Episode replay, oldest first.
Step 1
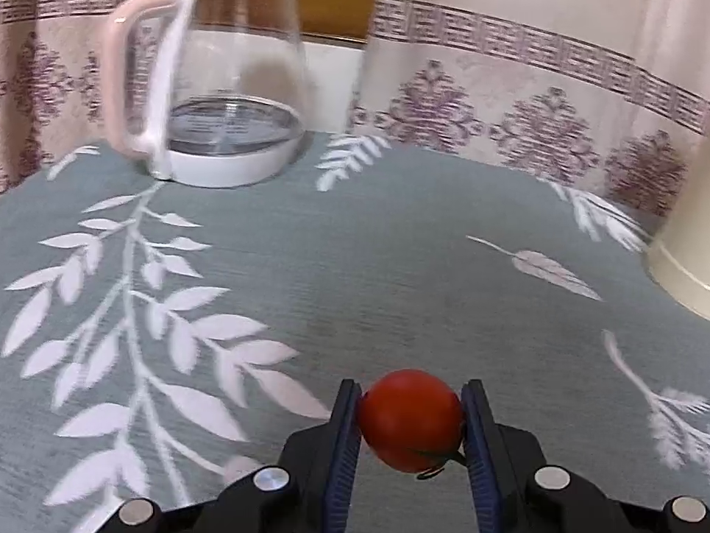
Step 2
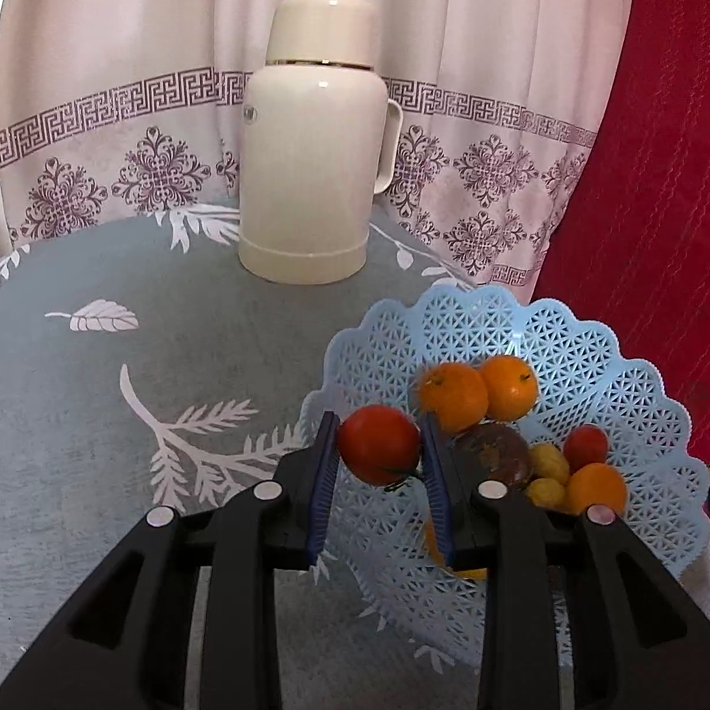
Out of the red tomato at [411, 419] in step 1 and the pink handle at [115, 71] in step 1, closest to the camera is the red tomato.
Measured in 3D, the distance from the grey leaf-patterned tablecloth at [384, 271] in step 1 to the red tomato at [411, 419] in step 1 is 198 mm.
